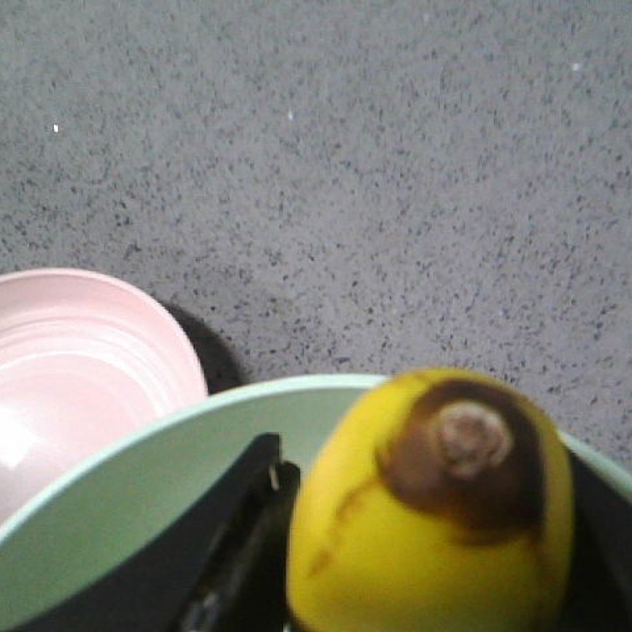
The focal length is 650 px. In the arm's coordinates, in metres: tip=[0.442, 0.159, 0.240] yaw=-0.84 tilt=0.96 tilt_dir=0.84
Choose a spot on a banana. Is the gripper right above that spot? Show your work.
Banana: at (433, 520)
Spot straight below the gripper: (406, 478)
Error right in the image ≈ 0.009 m
Error up in the image ≈ -0.019 m
Image right, in the arm's axes = (cos(yaw), sin(yaw)) = (cos(-0.84), sin(-0.84)) = (0.667, -0.745)
Image up, in the arm's axes = (-sin(yaw), cos(yaw)) = (0.745, 0.667)
Move = error right × image right + error up × image up = 0.009 × (0.667, -0.745) + (-0.019) × (0.745, 0.667) = (-0.008, -0.019) m
Goal = tip + move = (0.442, 0.159) + (-0.008, -0.019) = (0.434, 0.140) m
Distance to move = √((-0.008)² + (-0.019)²) = 0.021 m
Lined up (within 0.02 m)? 0.021 ≥ 0.02, so no
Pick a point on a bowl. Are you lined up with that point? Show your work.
Bowl: at (82, 358)
Spot straight below the gripper: (406, 478)
Error right in the image ≈ -0.161 m
Error up in the image ≈ 0.103 m
Image right, in the arm's axes = (cos(yaw), sin(yaw)) = (cos(-0.84), sin(-0.84)) = (0.667, -0.745)
Image up, in the arm's axes = (-sin(yaw), cos(yaw)) = (0.745, 0.667)
Move = error right × image right + error up × image up = -0.161 × (0.667, -0.745) + 0.103 × (0.745, 0.667) = (-0.031, 0.189) m
Goal = tip + move = (0.442, 0.159) + (-0.031, 0.189) = (0.411, 0.348) m
Distance to move = √((-0.031)² + 0.189²) = 0.192 m
Lined up (within 0.02 m)? 0.192 ≥ 0.02, so no
